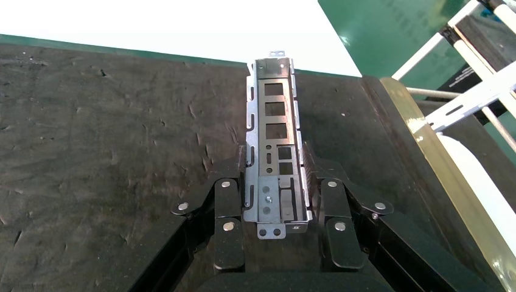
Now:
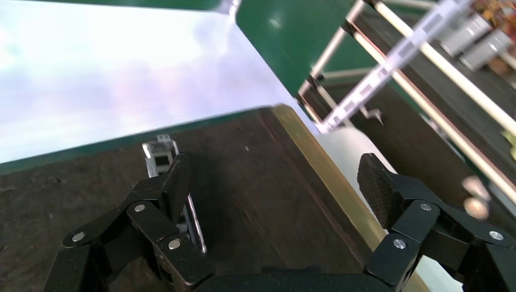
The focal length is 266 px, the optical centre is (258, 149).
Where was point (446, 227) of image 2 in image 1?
on the gripper
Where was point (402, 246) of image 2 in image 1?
on the gripper
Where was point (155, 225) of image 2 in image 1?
on the gripper
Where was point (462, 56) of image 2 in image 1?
out of view
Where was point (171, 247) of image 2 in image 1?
on the gripper
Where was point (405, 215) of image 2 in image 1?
on the gripper
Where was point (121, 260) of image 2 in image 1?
on the gripper
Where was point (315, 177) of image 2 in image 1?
[432, 179]
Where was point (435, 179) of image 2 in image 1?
out of view
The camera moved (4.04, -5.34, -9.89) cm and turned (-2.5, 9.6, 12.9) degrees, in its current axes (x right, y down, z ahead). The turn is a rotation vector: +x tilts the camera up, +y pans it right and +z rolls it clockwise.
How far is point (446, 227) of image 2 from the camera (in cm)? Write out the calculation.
In image 1: it moves with the camera, so can't triangulate
Estimated depth ≈ 10.2 cm
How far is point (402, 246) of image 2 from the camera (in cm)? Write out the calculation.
In image 1: it moves with the camera, so can't triangulate
Estimated depth ≈ 8.2 cm
